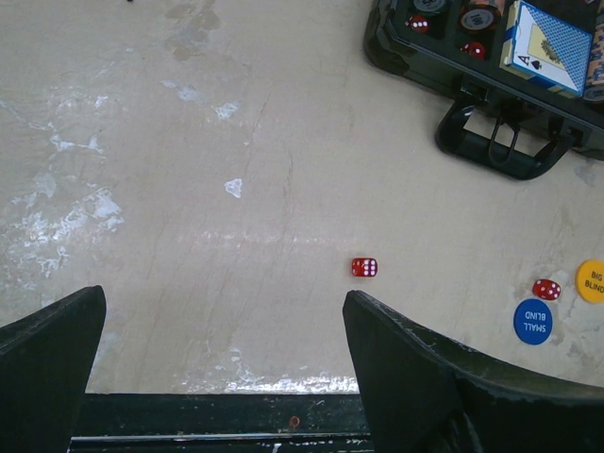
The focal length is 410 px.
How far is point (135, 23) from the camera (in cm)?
35.1
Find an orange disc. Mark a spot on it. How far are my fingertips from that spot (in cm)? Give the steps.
Where the fingertips would meet: at (223, 295), depth ~ 14.8 cm
Orange disc: at (594, 280), depth ~ 45.8 cm
Ahead = object depth - fingertip depth = 45.8 - 14.8 = 31.0 cm
Right of the fingertips ~ 40.6 cm
Down from the fingertips ~ 3.5 cm
Total distance = sqrt(ahead**2 + right**2 + down**2) = sqrt(31.0**2 + 40.6**2 + 3.5**2) = 51.2 cm
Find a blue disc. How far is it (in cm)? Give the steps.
Pixel: (531, 320)
Edge pixels: (532, 298), (532, 344)
Apparent size = 344 - 298 = 46 px
True size ~ 4.9 cm
Depth = focal length * true size / apparent size = 410 * 4.9 / 46 = 43.7 cm
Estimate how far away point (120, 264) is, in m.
0.34
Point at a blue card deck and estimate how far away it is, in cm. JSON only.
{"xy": [545, 42], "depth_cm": 38.2}
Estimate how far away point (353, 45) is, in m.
0.40
